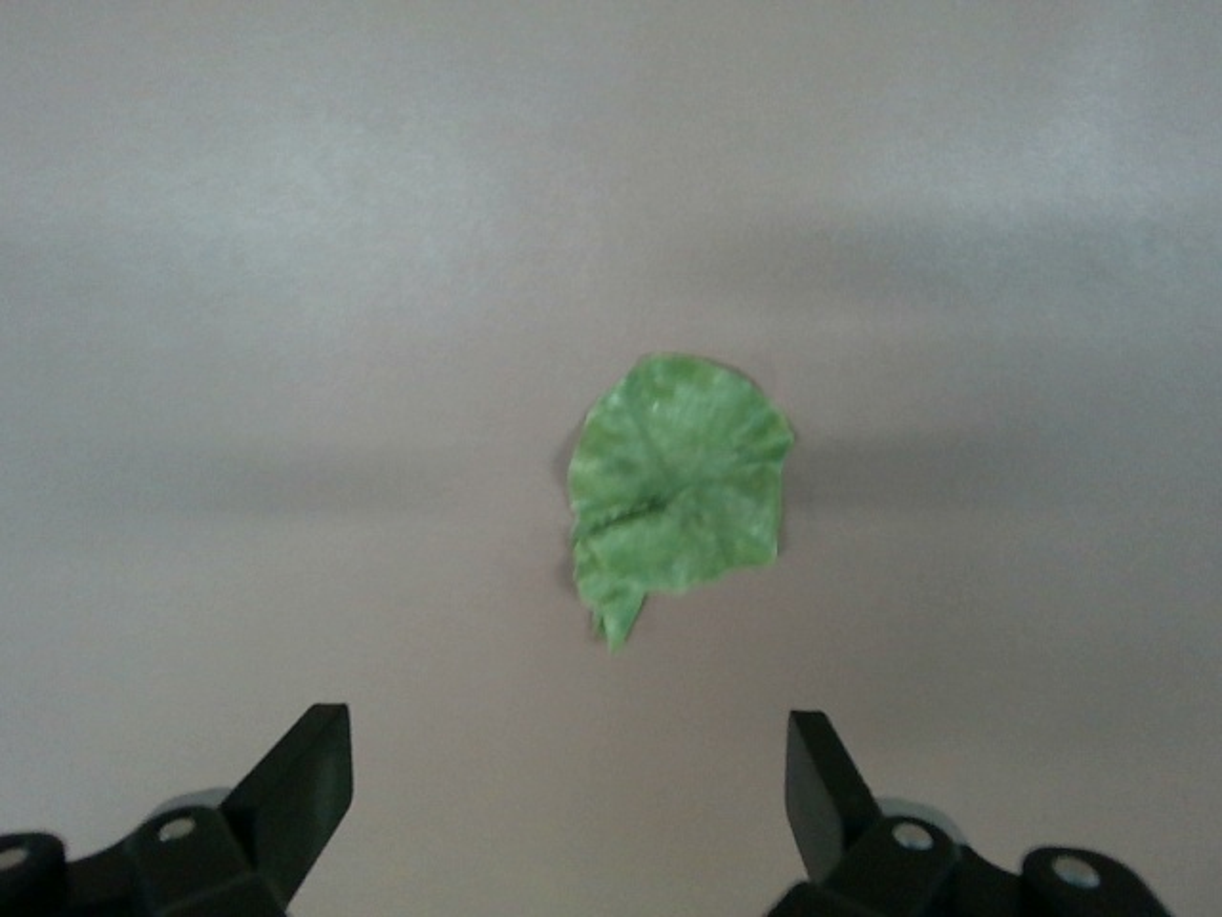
Could you tell me the width of the green leaf?
Answer:
~114mm.
